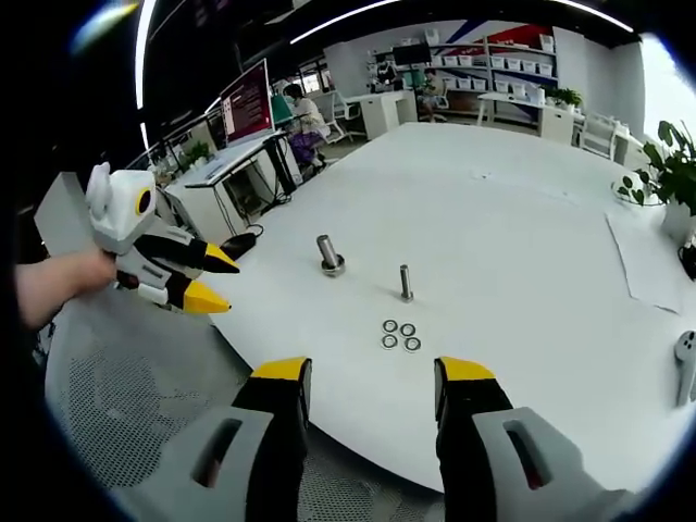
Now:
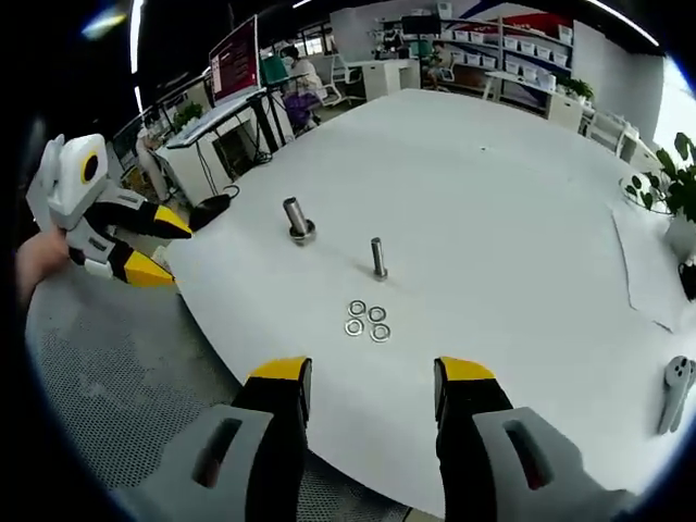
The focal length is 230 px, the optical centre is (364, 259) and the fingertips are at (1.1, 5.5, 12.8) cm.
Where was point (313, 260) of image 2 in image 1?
[345, 289]
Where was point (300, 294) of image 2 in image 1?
[337, 318]
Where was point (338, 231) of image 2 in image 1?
[366, 261]
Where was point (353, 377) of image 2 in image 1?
[391, 384]
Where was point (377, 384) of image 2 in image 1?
[413, 387]
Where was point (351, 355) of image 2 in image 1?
[387, 365]
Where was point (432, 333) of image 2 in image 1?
[456, 341]
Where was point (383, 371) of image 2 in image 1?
[417, 376]
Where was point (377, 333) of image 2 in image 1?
[410, 346]
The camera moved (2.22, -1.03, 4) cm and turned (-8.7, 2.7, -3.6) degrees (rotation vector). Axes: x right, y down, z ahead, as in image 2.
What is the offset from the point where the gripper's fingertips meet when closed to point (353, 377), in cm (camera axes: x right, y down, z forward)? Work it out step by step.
Same point in image 1: (391, 384)
Lens distortion: too large to triangulate
Estimated depth ≈ 19.5 cm
Right of the camera ≈ -1.0 cm
Down from the camera ≈ 11.2 cm
Offset = (right, down, depth) - fingertips = (-1.0, 11.2, 19.5) - (1.1, 5.5, 12.8) = (-2.1, 5.7, 6.7) cm
Is that point where the fingertips would close? no
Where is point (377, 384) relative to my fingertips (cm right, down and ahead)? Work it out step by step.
Same point in image 1: (413, 387)
Lens distortion: too large to triangulate
Estimated depth ≈ 18.8 cm
Right of the camera ≈ 1.3 cm
Down from the camera ≈ 11.5 cm
Offset = (right, down, depth) - fingertips = (1.3, 11.5, 18.8) - (1.1, 5.5, 12.8) = (0.2, 6.0, 6.0) cm
Is that point where the fingertips would close? no
